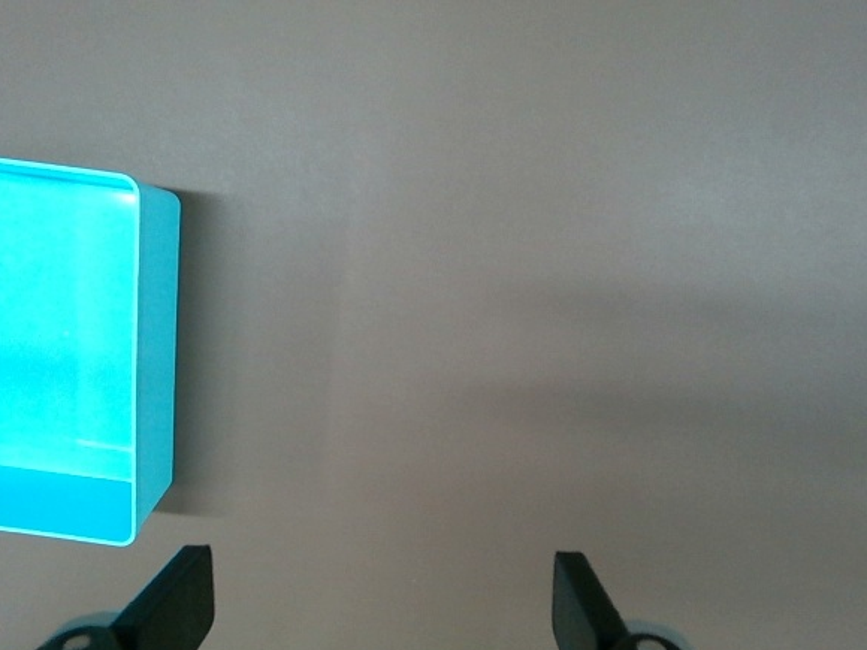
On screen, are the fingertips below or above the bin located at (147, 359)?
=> The fingertips appear below the bin located at (147, 359) in the photo.
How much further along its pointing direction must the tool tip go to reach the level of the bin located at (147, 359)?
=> The bin located at (147, 359): 34.1 cm.
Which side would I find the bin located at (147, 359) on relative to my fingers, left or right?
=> Left for the bin located at (147, 359).
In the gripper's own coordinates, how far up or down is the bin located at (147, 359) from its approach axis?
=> Move 3.7 cm up.
